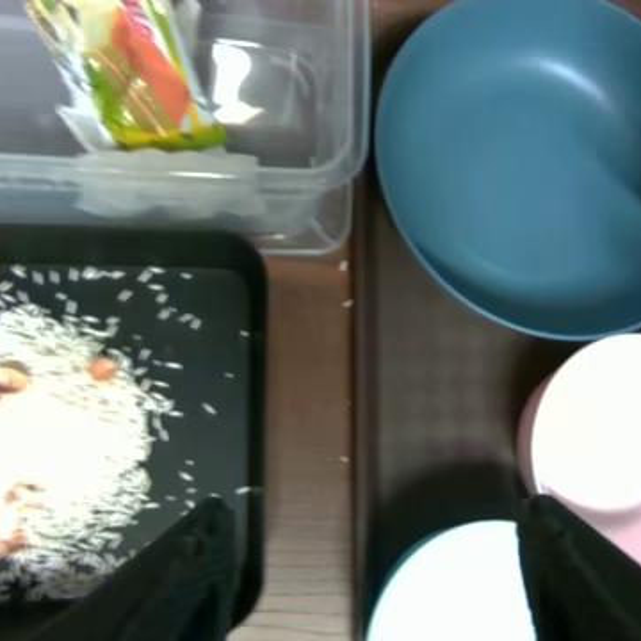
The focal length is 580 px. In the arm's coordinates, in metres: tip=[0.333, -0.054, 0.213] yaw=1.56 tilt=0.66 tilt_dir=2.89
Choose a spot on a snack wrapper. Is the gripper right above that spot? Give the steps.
Snack wrapper: at (113, 38)
Spot straight below the gripper: (296, 459)
Offset right in the picture ~ -0.089 m
Offset up in the picture ~ 0.180 m
Picture right, in the arm's axes = (cos(yaw), sin(yaw)) = (cos(1.56), sin(1.56)) = (0.011, 1.000)
Picture up, in the arm's axes = (-sin(yaw), cos(yaw)) = (-1.000, 0.011)
Move = offset right * picture right + offset up * picture up = -0.089 * (0.011, 1.000) + 0.180 * (-1.000, 0.011) = (-0.181, -0.087) m
New position = tip + move = (0.333, -0.054) + (-0.181, -0.087) = (0.152, -0.141) m
Distance to move = sqrt((-0.181)**2 + (-0.087)**2) = 0.201 m
Lined up (within 0.02 m)? 0.201 >= 0.02, so no
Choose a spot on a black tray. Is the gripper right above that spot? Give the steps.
Black tray: at (212, 269)
Spot straight below the gripper: (296, 459)
Offset right in the picture ~ -0.048 m
Offset up in the picture ~ 0.100 m
Picture right, in the arm's axes = (cos(yaw), sin(yaw)) = (cos(1.56), sin(1.56)) = (0.011, 1.000)
Picture up, in the arm's axes = (-sin(yaw), cos(yaw)) = (-1.000, 0.011)
Move = offset right * picture right + offset up * picture up = -0.048 * (0.011, 1.000) + 0.100 * (-1.000, 0.011) = (-0.101, -0.047) m
New position = tip + move = (0.333, -0.054) + (-0.101, -0.047) = (0.232, -0.101) m
Distance to move = sqrt((-0.101)**2 + (-0.047)**2) = 0.111 m
Lined up (within 0.02 m)? 0.111 >= 0.02, so no
